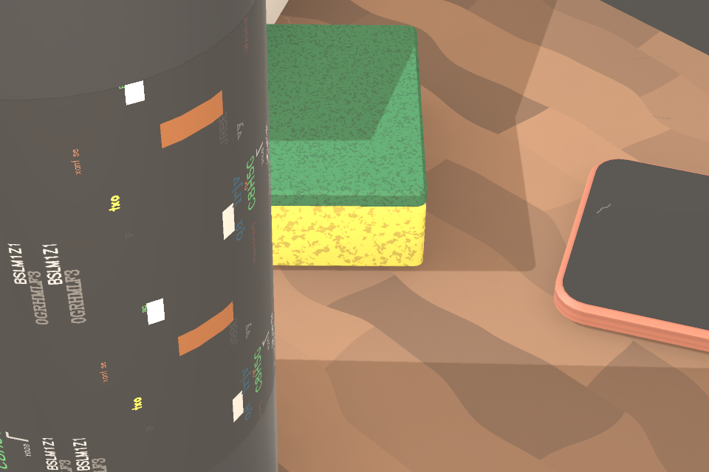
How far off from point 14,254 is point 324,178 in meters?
0.168

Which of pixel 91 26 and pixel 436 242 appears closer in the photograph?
pixel 91 26

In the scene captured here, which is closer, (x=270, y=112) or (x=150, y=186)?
(x=150, y=186)

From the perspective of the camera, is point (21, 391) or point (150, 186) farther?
point (21, 391)

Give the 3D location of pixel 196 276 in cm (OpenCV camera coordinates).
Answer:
(-3.3, 0.8, 32.5)

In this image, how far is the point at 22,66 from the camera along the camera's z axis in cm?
27.6

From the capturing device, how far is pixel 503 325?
0.461 m

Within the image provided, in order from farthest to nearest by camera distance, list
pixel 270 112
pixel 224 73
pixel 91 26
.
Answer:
pixel 270 112 → pixel 224 73 → pixel 91 26

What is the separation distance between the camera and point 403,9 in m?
0.590

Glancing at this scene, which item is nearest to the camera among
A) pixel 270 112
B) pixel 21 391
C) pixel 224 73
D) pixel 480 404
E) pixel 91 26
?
pixel 91 26

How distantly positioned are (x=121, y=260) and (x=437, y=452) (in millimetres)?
143

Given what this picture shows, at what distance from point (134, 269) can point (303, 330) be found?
5.86 inches

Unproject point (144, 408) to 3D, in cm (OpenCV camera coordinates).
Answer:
(-4.6, 3.8, 34.0)

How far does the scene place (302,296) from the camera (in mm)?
469

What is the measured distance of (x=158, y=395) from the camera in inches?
13.35

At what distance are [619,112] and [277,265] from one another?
0.465 ft

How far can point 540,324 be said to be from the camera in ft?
1.513

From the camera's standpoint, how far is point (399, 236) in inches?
18.46

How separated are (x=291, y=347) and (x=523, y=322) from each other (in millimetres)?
70

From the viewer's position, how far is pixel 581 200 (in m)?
0.495

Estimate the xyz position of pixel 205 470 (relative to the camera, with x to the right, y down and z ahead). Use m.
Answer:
(-0.035, 0.055, 0.364)

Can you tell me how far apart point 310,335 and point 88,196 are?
0.167m

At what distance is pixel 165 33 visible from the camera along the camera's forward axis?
28.3cm
